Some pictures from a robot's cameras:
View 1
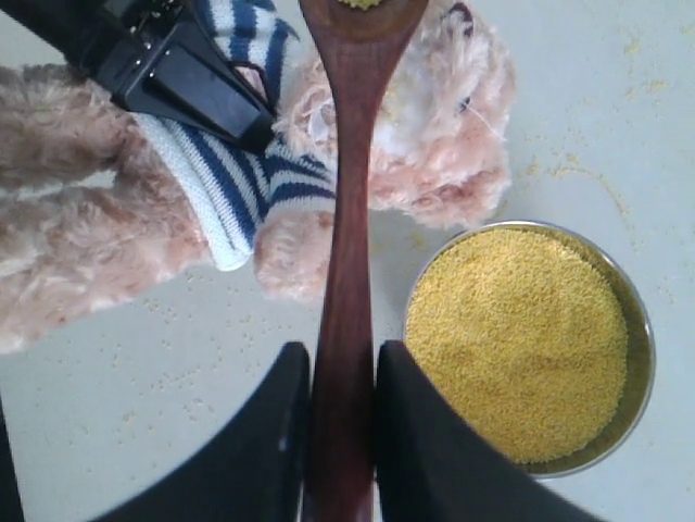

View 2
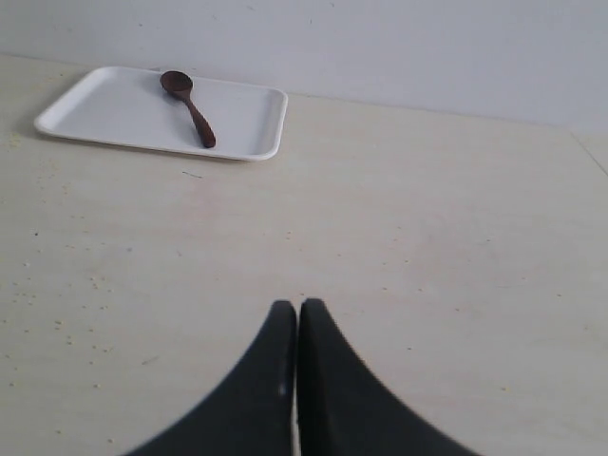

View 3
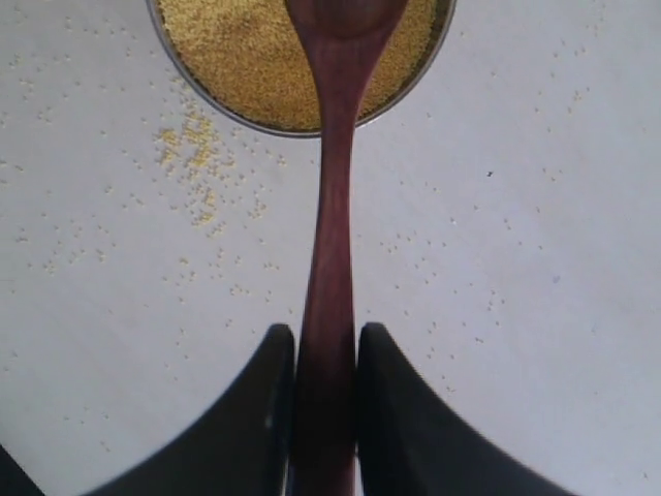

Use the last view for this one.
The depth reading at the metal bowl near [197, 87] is 236 mm.
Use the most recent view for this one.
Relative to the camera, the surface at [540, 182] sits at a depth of 305 mm.
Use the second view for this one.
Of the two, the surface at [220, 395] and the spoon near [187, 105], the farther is the spoon near [187, 105].
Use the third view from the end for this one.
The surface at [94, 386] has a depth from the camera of 361 mm.
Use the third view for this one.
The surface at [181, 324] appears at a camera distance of 319 mm.
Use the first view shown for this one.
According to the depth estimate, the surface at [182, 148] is 233 mm from the camera.
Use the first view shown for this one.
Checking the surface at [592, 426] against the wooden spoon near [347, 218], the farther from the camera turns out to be the surface at [592, 426].
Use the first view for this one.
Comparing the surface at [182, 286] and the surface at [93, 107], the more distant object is the surface at [182, 286].
